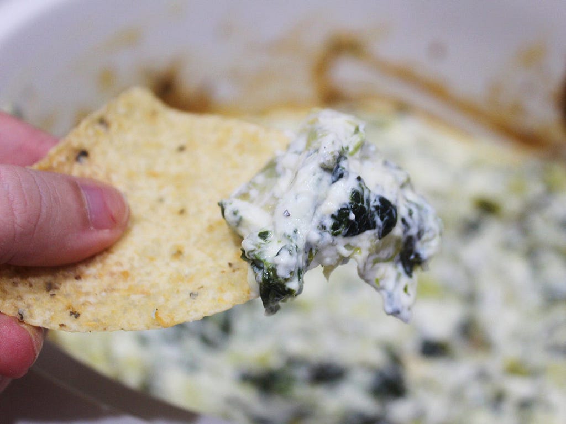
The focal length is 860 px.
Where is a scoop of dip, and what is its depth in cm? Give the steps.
Pixel: (333, 216)
Endpoints: (221, 201), (439, 238)
Apparent size = √((439 − 221)² + (238 − 201)²) = 221 px
Actual size ≈ 4.1 cm
Distance = focal length × actual size / apparent size = 860 × 4.1 / 221 = 16.0 cm
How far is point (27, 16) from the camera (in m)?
0.22
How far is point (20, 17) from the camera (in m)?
0.22
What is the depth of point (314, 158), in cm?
15.8
